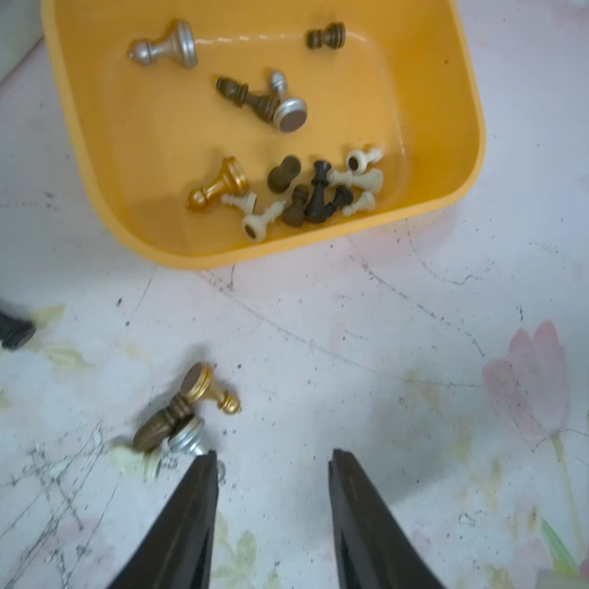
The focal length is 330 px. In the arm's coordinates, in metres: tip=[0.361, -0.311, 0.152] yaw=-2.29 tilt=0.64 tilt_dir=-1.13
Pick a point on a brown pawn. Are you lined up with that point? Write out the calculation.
Brown pawn: at (331, 38)
Going straight down, the gripper lands at: (220, 393)
Error right in the image: about 0.078 m
Error up in the image: about 0.243 m
Image right, in the arm's axes = (cos(yaw), sin(yaw)) = (cos(-2.29), sin(-2.29)) = (-0.659, -0.752)
Image up, in the arm's axes = (-sin(yaw), cos(yaw)) = (0.752, -0.659)
Move = error right * image right + error up * image up = 0.078 * (-0.659, -0.752) + 0.243 * (0.752, -0.659) = (0.131, -0.219) m
Goal = tip + move = (0.361, -0.311) + (0.131, -0.219) = (0.492, -0.530) m
Length of the move = sqrt(0.131^2 + (-0.219)^2) = 0.255 m
Lined up (within 0.02 m)? 0.255 >= 0.02, so no
